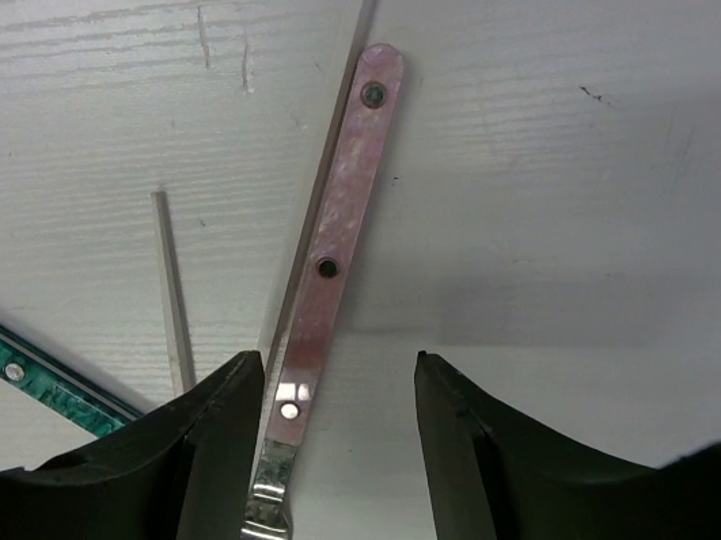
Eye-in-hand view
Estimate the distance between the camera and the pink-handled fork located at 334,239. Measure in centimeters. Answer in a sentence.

Seen from the camera, the pink-handled fork located at 334,239 lies at a depth of 14.8 cm.

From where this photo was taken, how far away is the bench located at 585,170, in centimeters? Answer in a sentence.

The bench located at 585,170 sits 14.4 cm from the camera.

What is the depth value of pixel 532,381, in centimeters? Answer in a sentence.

Pixel 532,381 appears at a camera distance of 16.3 cm.

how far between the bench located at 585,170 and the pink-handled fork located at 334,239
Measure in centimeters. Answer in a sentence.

The pink-handled fork located at 334,239 lies at a distance from the bench located at 585,170 of about 6.9 cm.

